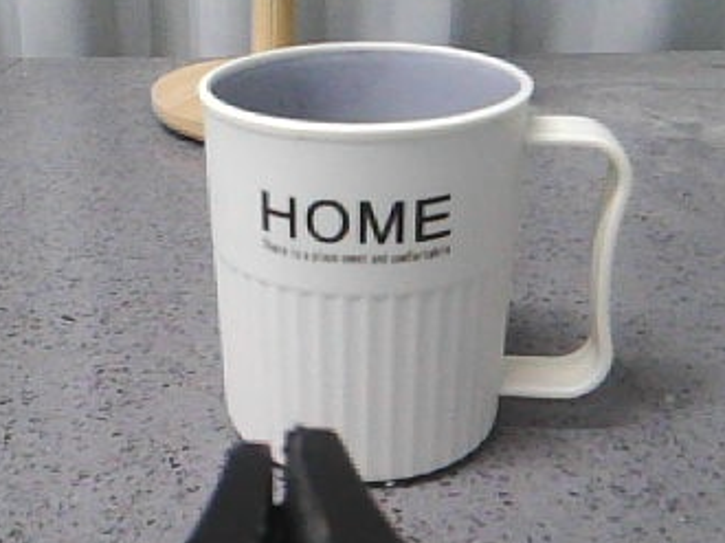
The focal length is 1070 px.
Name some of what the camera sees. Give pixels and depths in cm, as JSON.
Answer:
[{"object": "cup", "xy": [372, 271], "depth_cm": 24.1}]

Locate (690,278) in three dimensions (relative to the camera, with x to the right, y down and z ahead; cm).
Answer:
(11.2, 0.2, 38.1)

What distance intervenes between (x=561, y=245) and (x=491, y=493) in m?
0.16

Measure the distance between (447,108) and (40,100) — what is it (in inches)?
14.42

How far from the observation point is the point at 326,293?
24.5cm

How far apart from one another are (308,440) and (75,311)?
0.26 m

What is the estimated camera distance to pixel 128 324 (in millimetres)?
345

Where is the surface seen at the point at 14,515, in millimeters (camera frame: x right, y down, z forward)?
(-84, 58, 256)

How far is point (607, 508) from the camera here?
264 mm

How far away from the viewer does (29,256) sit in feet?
1.30

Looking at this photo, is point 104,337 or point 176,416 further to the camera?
point 104,337

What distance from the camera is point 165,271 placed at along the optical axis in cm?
38.2

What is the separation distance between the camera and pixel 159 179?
46.9cm

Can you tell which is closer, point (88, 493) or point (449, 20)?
point (88, 493)

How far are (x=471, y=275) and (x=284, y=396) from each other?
5.4cm

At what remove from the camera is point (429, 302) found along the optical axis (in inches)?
9.76

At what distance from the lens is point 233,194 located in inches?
9.71
